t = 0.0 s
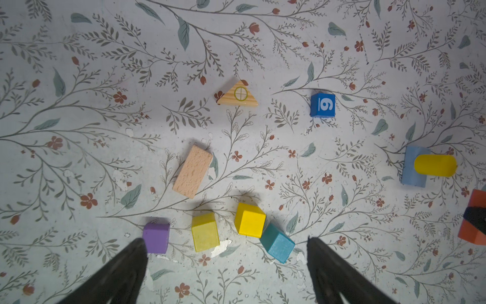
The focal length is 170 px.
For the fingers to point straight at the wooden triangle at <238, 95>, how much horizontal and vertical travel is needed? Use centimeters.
right: 1.4, up: 4.7
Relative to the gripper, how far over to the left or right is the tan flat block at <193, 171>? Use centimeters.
left: 4.4
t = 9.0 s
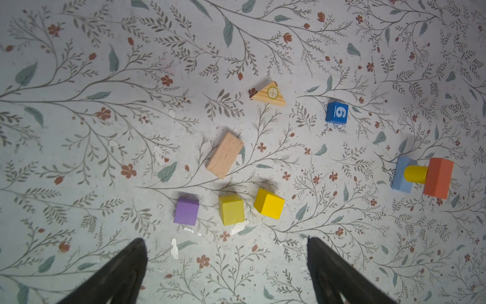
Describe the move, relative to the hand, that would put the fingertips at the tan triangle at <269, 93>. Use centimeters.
right: 6.5, up: 4.3, forward: 20.5
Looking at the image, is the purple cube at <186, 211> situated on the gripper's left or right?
left
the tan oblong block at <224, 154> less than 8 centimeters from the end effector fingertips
No.
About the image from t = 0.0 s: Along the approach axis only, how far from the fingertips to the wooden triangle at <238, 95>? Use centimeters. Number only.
17.2
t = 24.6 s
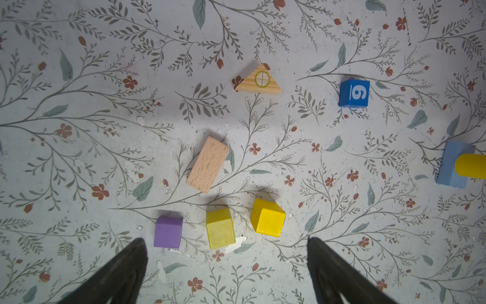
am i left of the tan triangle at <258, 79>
Yes.
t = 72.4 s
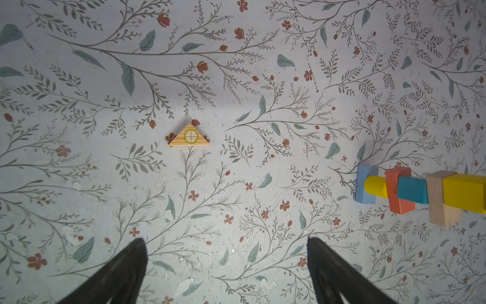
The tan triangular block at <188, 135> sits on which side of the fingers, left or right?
left
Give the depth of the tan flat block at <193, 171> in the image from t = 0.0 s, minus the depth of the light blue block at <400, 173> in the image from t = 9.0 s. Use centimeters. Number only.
-10.7
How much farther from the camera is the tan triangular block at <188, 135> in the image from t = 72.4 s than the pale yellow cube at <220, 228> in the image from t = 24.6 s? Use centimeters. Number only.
3.2
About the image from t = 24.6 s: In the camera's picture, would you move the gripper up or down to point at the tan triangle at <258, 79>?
up
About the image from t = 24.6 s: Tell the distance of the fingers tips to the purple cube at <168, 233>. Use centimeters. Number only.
13.6
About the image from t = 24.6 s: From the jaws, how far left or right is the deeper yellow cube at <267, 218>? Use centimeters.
right: 4.7
